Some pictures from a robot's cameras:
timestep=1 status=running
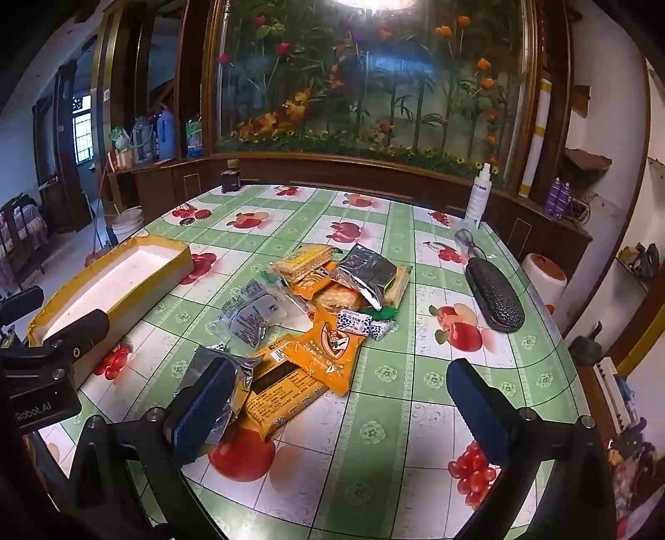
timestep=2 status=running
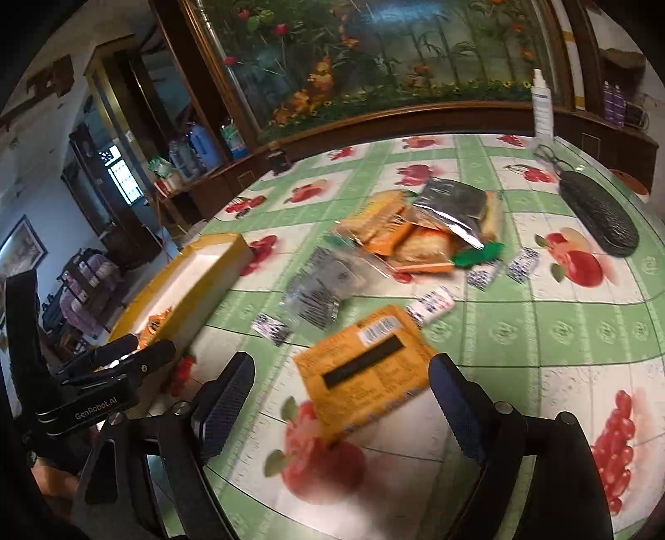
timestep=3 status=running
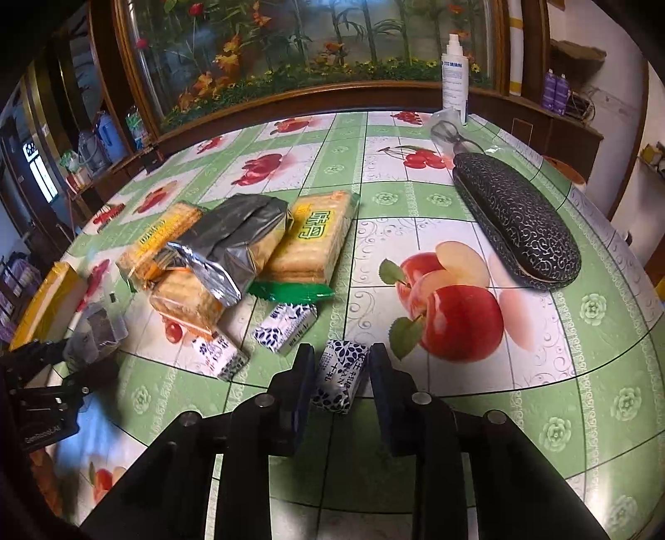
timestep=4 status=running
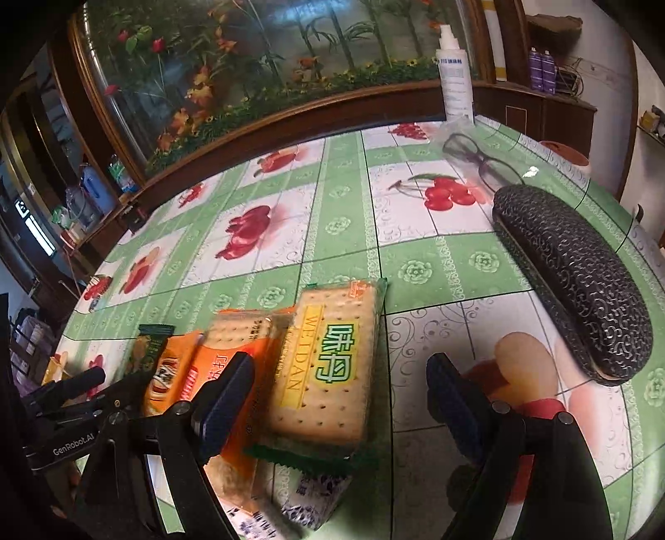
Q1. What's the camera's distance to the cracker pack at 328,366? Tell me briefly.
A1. Roughly 11.3 cm.

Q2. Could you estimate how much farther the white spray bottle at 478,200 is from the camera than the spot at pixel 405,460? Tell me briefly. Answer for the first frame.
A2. by 35.2 cm

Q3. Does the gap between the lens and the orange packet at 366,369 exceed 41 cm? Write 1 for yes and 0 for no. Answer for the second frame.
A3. 0

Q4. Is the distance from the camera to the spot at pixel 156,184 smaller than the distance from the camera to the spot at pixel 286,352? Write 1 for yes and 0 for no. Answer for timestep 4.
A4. 0

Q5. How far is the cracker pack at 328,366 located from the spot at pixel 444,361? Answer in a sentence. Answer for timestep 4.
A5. The distance is about 5.1 cm.

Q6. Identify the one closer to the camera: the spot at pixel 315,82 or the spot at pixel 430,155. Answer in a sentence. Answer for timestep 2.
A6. The spot at pixel 430,155 is closer.

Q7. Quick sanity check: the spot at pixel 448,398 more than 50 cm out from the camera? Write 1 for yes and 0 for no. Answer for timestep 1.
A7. 0

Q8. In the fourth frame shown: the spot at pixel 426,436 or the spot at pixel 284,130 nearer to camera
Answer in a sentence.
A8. The spot at pixel 426,436 is closer.

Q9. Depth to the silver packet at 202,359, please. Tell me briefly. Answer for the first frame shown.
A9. Approximately 20.2 cm.

